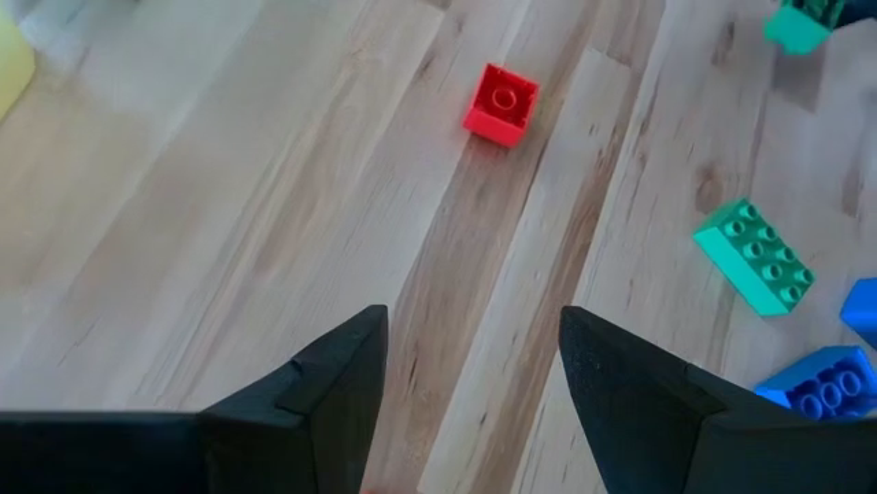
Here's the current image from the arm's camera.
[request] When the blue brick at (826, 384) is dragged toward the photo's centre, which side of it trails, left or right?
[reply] Right
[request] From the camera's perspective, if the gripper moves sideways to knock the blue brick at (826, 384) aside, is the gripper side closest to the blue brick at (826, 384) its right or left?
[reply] Right
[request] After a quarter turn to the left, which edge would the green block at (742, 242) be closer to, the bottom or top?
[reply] Top
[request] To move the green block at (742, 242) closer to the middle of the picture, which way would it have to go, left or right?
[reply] Left
